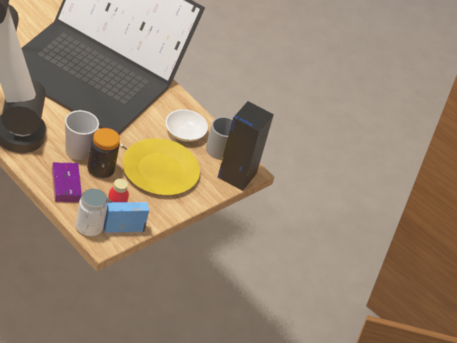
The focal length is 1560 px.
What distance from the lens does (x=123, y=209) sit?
3.457 m

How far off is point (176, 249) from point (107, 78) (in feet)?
2.513

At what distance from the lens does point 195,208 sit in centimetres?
360.1

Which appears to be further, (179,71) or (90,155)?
(179,71)

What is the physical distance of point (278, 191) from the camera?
4673mm

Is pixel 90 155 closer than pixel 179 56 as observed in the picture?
Yes

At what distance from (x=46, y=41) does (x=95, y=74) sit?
0.163 meters

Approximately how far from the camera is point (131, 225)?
349.5cm

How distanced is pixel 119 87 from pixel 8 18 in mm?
492

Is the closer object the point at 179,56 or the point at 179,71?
the point at 179,56

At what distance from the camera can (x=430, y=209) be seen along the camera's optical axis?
13.335ft

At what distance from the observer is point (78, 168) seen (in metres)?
3.585

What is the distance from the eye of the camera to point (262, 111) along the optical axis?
357.8 centimetres

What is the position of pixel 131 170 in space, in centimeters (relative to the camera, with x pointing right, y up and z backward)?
(-22.5, 0.2, -363.2)

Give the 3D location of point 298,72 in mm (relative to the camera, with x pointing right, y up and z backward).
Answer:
(229, 322, -5073)

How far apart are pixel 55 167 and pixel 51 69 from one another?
1.135 feet

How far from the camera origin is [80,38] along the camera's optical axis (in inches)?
154.37
